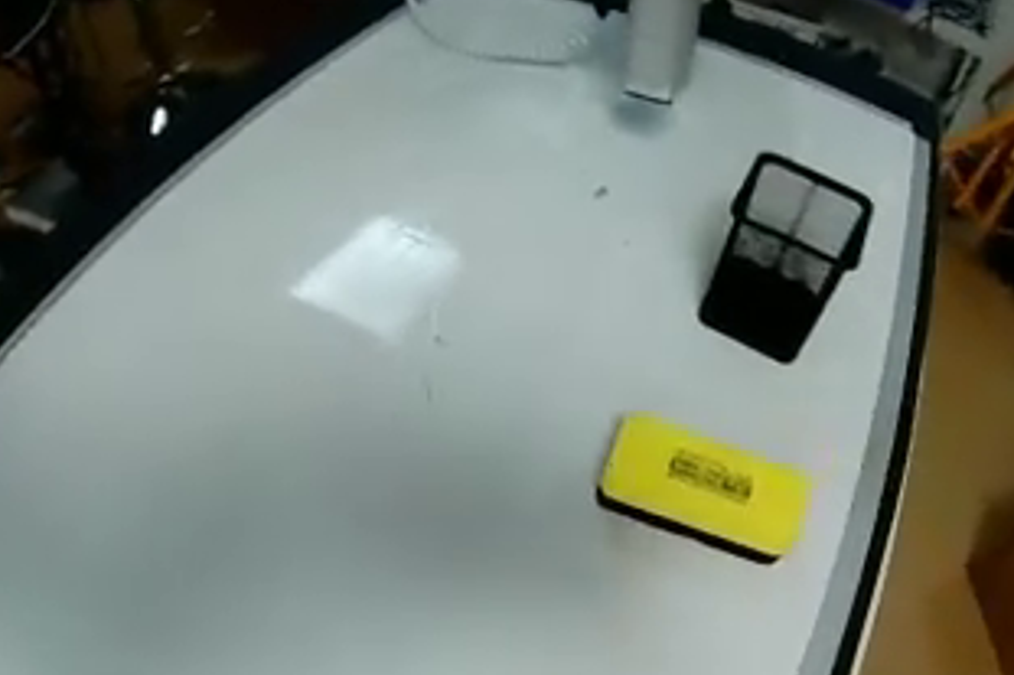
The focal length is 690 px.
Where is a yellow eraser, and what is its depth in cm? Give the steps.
Pixel: (670, 477)
Endpoints: (612, 456), (800, 523)
Size in the image = √((800 - 612)² + (523 - 456)²) = 200 px
Actual size ≈ 10.7 cm
Depth = focal length × actual size / size in the image = 690 × 10.7 / 200 = 36.9 cm
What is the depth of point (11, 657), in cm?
30.0
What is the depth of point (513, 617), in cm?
33.5
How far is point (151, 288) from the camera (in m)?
0.44
